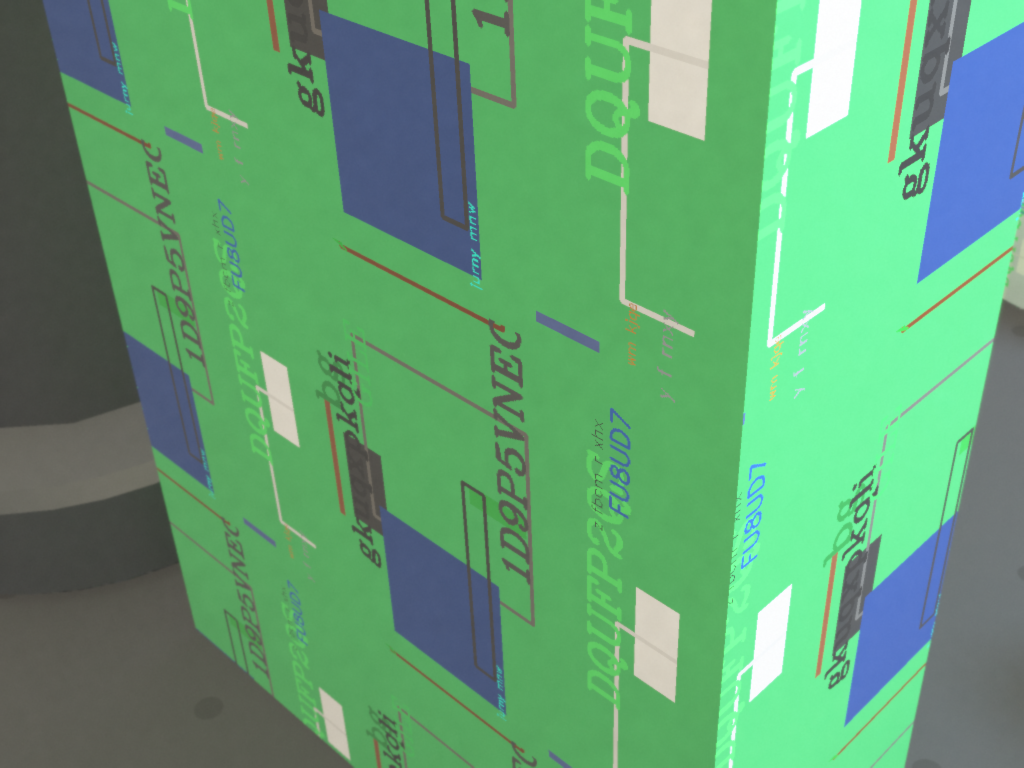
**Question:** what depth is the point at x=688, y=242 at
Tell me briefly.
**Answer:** 15.0 centimeters or so.

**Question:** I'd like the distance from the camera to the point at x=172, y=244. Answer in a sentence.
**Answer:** I'd estimate 24.7 centimeters.

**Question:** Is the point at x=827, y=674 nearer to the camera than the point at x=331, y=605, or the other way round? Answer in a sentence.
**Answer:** The point at x=827, y=674 is closest.

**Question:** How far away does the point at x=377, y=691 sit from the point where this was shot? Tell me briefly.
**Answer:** 26.9 centimeters.

